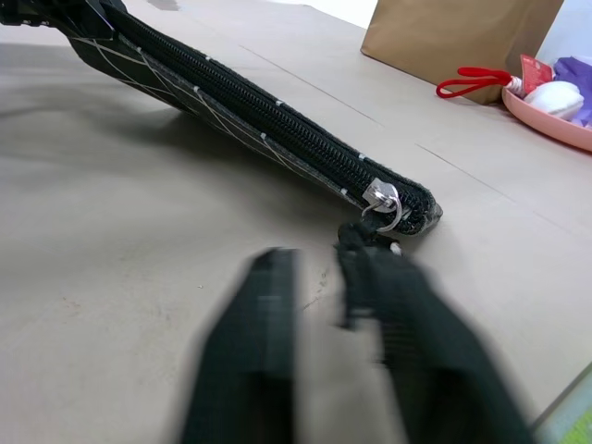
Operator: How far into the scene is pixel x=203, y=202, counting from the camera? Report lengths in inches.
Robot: It's about 7.8 in away.
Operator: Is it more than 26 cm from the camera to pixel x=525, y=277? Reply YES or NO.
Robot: NO
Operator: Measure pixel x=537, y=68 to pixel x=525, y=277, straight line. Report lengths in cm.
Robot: About 37.1 cm.
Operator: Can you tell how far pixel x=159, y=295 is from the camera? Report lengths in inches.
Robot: It's 5.8 in away.
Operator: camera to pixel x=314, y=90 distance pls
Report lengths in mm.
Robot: 392 mm or so.
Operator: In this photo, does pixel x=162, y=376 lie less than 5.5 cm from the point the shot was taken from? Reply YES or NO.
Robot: NO
